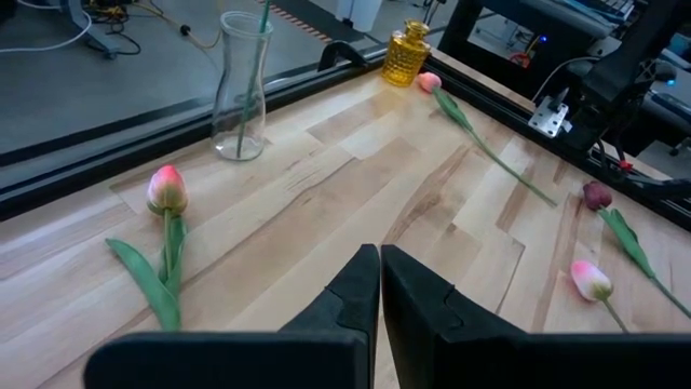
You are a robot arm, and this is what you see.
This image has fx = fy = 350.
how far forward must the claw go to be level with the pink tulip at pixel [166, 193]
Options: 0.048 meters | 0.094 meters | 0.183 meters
0.183 meters
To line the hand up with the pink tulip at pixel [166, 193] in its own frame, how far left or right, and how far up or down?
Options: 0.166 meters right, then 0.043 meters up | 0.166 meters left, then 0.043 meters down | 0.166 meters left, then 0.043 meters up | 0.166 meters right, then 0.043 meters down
0.166 meters left, then 0.043 meters down
